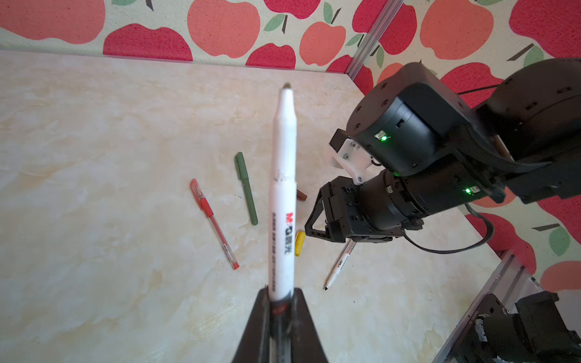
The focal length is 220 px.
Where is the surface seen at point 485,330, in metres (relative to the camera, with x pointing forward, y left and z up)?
(0.408, -0.343, -0.246)

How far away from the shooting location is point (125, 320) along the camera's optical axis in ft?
0.78

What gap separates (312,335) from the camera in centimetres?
6.9

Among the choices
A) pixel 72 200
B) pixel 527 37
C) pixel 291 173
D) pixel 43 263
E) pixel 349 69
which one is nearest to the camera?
pixel 291 173

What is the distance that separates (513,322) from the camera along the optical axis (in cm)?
38.1

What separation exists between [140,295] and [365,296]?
33.1cm

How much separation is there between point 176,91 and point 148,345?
41.2 centimetres

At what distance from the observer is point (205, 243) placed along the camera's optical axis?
312mm

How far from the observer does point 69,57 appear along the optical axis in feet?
1.23

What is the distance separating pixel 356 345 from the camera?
32.7cm

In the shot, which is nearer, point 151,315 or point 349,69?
point 151,315

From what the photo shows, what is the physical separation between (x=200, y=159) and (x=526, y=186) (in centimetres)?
39.3

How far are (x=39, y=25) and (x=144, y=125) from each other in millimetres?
255

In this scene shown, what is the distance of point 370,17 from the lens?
0.74 meters

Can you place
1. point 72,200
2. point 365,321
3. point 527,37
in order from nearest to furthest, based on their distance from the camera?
point 72,200 < point 365,321 < point 527,37

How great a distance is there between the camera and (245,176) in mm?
389

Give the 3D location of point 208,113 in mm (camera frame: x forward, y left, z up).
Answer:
(446, 174, 135)

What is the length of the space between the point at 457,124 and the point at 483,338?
0.46 metres

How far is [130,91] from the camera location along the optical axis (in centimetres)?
39.4

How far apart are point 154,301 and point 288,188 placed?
0.28 m

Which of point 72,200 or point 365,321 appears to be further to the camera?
point 365,321

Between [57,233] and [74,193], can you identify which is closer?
[57,233]

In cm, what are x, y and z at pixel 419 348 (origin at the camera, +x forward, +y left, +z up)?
(36.5, -20.5, -25.0)
